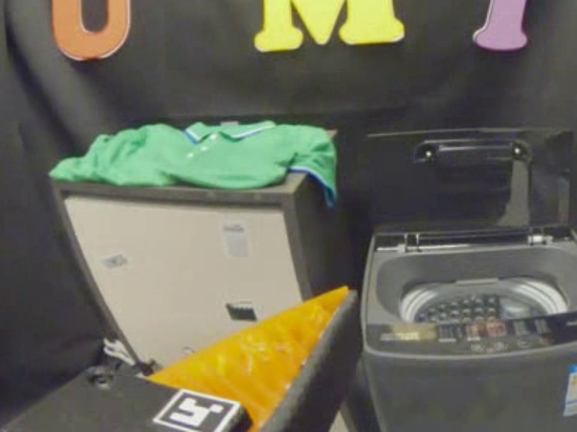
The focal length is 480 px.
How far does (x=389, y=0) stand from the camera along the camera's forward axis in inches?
39.58

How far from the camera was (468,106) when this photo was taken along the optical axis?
110.2 cm

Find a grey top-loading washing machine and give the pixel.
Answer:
(482, 371)

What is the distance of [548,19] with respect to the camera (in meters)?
0.94

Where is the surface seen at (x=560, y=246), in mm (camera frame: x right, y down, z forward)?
(500, 84, 794)

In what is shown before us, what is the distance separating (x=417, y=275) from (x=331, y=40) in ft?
2.18

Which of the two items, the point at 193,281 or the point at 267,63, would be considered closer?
the point at 193,281

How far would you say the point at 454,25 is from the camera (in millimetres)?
1007

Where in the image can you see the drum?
(482, 297)

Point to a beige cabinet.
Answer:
[189,262]

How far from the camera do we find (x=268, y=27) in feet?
3.61

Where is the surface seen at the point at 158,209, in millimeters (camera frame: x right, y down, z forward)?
(-226, -1, 791)

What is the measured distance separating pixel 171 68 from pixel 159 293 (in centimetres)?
68.0

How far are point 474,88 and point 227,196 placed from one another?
2.424ft

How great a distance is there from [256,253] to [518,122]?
2.599ft

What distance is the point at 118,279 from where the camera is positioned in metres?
0.92

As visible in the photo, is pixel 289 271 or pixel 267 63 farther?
pixel 267 63

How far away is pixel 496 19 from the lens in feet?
3.21

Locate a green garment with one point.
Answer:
[202, 155]

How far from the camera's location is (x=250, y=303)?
83.6cm
